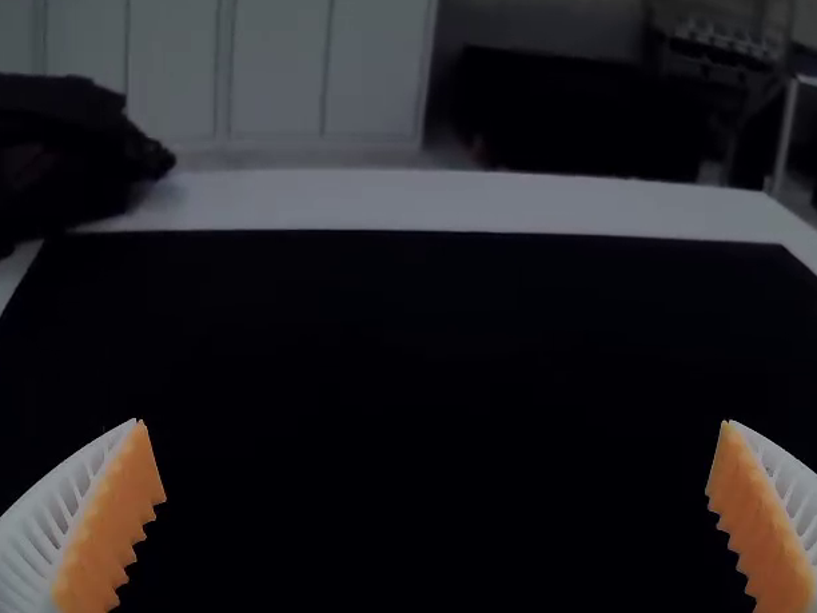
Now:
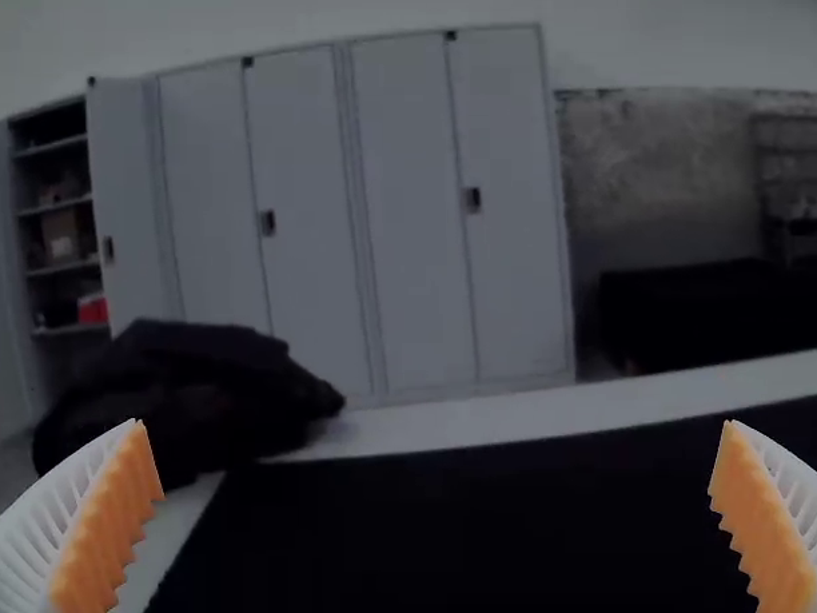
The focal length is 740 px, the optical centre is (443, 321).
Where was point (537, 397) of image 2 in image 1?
[379, 175]
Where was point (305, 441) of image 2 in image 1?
[128, 206]
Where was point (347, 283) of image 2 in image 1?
[206, 27]
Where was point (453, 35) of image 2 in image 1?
out of view
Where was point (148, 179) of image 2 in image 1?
out of view
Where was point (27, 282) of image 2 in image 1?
out of view
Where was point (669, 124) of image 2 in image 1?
out of view
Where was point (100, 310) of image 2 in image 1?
out of view
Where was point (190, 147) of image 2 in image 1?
out of view
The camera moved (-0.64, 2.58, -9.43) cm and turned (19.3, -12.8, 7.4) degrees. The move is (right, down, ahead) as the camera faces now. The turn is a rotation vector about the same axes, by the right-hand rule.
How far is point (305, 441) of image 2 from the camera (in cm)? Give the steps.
Same point in image 1: (128, 206)
Lens distortion: too large to triangulate
Depth ≈ 102.2 cm
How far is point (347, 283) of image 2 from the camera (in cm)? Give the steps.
Same point in image 1: (206, 27)
Lens distortion: too large to triangulate
Depth ≈ 364.1 cm
